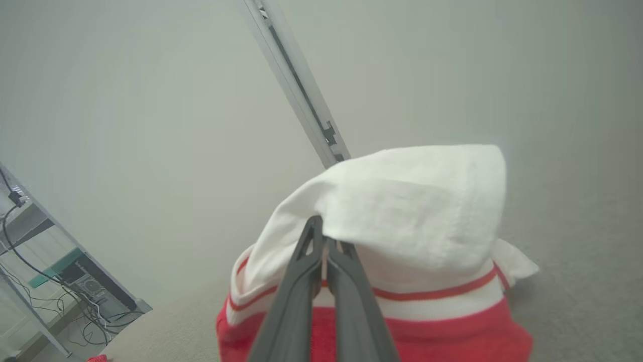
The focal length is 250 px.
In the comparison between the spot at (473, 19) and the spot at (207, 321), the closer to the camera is the spot at (207, 321).
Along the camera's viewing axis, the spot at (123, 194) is 72 cm out.
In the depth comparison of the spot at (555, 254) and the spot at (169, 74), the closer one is the spot at (555, 254).
